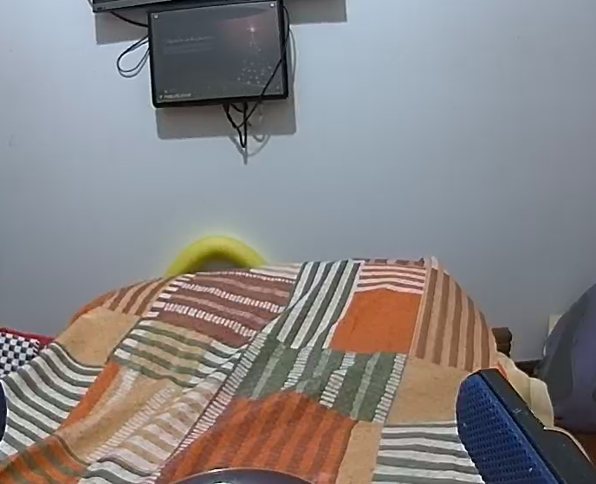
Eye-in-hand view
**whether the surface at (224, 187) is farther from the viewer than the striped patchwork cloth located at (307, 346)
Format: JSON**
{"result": true}

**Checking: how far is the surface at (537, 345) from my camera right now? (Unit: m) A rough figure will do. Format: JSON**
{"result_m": 1.7}

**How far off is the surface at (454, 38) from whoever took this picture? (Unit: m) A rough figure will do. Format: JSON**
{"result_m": 1.4}

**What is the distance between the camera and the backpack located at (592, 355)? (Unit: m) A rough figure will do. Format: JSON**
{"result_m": 1.4}

